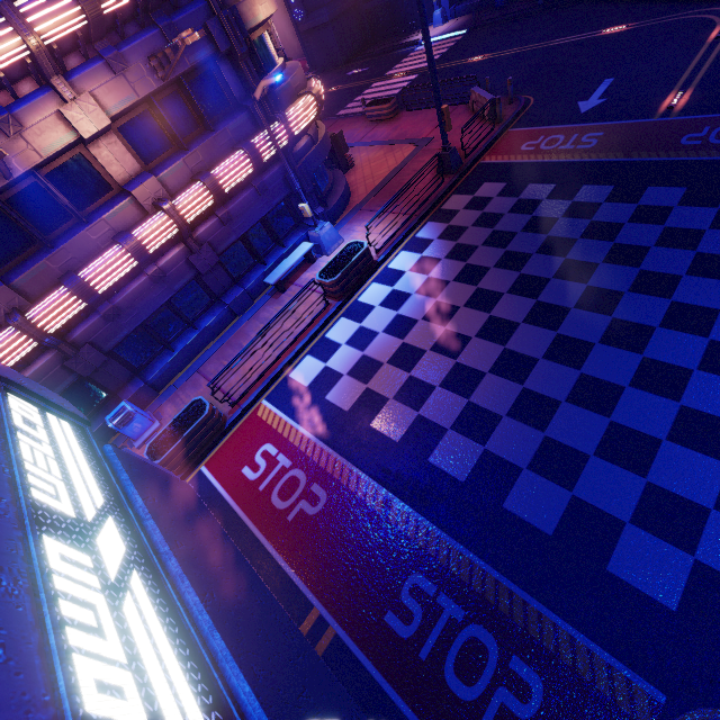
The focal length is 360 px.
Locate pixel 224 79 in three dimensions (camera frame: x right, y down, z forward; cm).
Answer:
(-453, -939, 1204)

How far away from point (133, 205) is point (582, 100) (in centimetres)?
1850

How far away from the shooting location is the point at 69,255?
1030 cm

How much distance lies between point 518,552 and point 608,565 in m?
1.40

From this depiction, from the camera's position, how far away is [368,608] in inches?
274

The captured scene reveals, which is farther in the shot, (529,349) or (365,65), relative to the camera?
(365,65)

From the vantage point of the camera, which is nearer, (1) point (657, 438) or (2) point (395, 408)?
(1) point (657, 438)

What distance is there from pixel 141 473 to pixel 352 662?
21.4 feet

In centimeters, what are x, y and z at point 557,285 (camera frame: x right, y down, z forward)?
(553, -209, 1008)

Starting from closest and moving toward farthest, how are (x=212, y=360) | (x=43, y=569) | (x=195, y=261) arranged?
1. (x=43, y=569)
2. (x=195, y=261)
3. (x=212, y=360)

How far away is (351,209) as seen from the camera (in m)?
16.8

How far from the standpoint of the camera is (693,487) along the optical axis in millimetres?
6309

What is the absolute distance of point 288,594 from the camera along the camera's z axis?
764cm

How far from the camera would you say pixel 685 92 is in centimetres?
1338

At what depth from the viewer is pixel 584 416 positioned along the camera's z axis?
768 cm

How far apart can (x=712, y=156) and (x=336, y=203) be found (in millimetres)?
13030

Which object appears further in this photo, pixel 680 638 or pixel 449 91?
pixel 449 91

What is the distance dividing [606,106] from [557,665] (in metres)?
19.0

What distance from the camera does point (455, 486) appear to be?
25.5 feet

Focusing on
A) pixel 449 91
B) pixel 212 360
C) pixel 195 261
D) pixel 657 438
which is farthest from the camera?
pixel 449 91

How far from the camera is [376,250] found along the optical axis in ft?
45.2

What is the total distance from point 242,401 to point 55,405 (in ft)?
31.2

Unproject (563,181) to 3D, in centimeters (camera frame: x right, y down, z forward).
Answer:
(721, -633, 1278)
